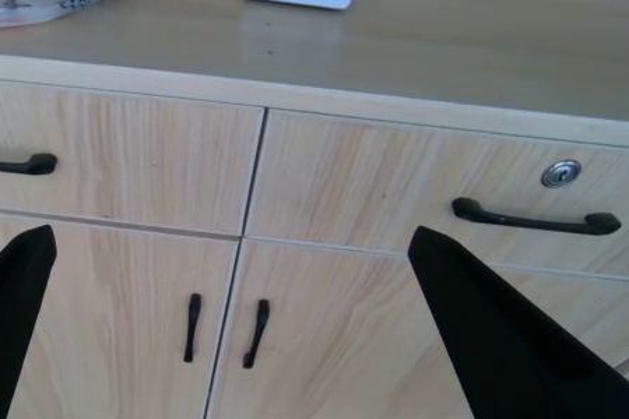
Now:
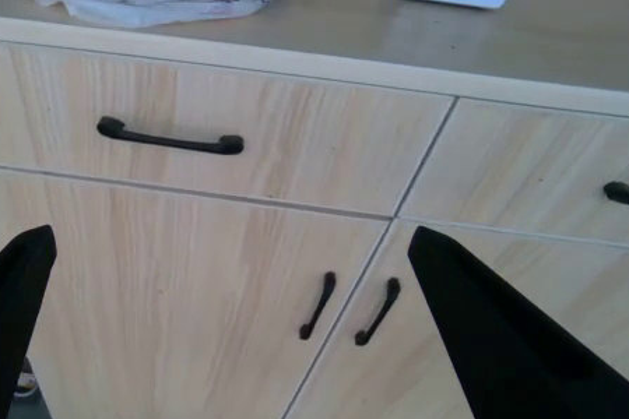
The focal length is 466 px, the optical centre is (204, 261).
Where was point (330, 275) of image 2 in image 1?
[195, 297]
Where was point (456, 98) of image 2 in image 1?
[265, 109]
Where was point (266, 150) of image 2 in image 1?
[83, 168]
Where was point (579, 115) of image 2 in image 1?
[403, 126]
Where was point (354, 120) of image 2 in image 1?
[165, 135]
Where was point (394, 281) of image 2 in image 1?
[264, 303]
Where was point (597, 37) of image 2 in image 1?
[441, 40]
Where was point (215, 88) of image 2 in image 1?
[8, 104]
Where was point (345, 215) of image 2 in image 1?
[191, 235]
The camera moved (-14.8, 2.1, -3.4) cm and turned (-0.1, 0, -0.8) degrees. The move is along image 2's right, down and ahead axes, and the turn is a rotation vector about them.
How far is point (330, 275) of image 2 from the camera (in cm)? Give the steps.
Match in image 1: (195, 297)
Lens distortion: small
With the camera's turn undone = (195, 297) rotated by (0.1, 0, 0.8) degrees = (195, 296)
Disparity in x = 195 - 330 = -135 px
Pixels from centre = 195 - 204 = -9 px
Depth = (focal length * move right - pixels from centre * move ahead) / disparity = (466 * (-14.8) - (-9) * (-3.4)) / (-135) = (-6896.8 - 30.6) / (-135) = -6927.4 / (-135) = 51.3 cm
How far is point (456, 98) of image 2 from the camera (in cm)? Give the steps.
Match in image 1: (265, 109)
Lens distortion: small
With the camera's turn undone = (265, 109) rotated by (0.1, 0, 0.8) degrees = (267, 109)
Disparity in x = 267 - 456 = -189 px
Pixels from centre = 267 - 204 = 63 px
Depth = (focal length * move right - pixels from centre * move ahead) / disparity = (466 * (-14.8) - 63 * (-3.4)) / (-189) = (-6896.8 - (-214.2)) / (-189) = -6682.6 / (-189) = 35.4 cm
